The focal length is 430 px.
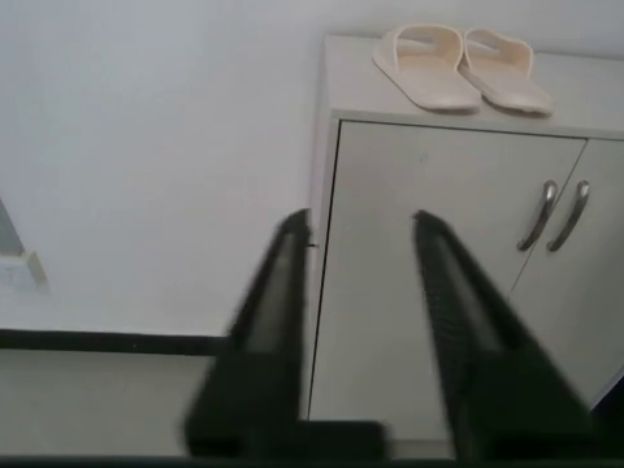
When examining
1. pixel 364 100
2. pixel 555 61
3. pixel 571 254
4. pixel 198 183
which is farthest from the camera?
pixel 198 183

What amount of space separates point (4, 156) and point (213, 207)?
12.09 inches

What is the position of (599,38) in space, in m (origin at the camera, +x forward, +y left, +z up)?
(0.569, -0.403, 0.274)

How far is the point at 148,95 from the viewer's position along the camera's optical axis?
0.589 m

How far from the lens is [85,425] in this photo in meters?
0.783

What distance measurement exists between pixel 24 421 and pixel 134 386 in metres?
0.191

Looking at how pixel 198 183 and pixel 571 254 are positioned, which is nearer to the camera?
pixel 571 254

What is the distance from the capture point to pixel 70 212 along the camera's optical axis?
69.1 centimetres

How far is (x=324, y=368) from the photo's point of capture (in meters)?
0.562

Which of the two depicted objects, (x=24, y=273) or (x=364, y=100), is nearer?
(x=364, y=100)

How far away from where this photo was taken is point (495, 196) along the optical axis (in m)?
0.398

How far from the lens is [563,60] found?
55.3 cm

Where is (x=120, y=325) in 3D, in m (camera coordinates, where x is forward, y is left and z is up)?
(0.845, 0.379, -0.181)

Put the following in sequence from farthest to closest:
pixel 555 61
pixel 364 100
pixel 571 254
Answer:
pixel 555 61 > pixel 571 254 > pixel 364 100

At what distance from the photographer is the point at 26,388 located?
0.821 meters

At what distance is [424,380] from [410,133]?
385 millimetres

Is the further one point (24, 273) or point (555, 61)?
point (24, 273)

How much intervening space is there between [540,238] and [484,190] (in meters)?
0.095

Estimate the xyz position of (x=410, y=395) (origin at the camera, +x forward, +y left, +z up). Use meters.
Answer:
(0.620, -0.147, -0.241)

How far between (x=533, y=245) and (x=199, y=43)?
47.6 cm

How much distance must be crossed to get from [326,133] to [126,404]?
716 millimetres

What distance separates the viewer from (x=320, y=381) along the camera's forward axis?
1.909ft

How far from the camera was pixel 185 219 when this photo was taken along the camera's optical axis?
702 millimetres
